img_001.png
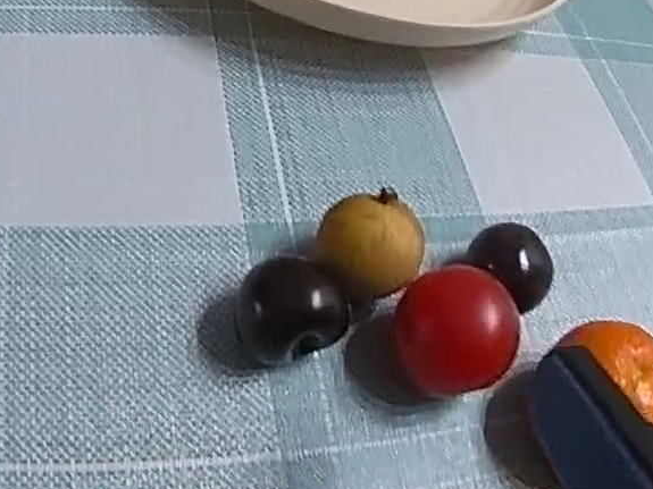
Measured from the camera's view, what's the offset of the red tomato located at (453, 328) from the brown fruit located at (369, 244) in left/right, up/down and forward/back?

0.018 meters to the right; 0.018 meters down; 0.012 meters back

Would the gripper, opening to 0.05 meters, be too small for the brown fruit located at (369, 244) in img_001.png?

Nope

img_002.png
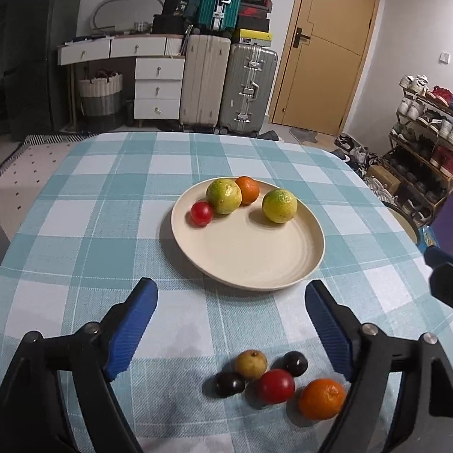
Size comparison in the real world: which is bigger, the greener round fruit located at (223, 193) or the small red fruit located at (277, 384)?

The greener round fruit

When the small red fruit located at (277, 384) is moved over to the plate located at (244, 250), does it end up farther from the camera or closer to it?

Farther

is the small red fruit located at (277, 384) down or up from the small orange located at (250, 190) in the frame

Down

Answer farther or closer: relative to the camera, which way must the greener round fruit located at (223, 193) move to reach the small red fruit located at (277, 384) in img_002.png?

Closer

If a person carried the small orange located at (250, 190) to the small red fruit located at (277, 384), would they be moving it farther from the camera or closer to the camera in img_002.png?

Closer

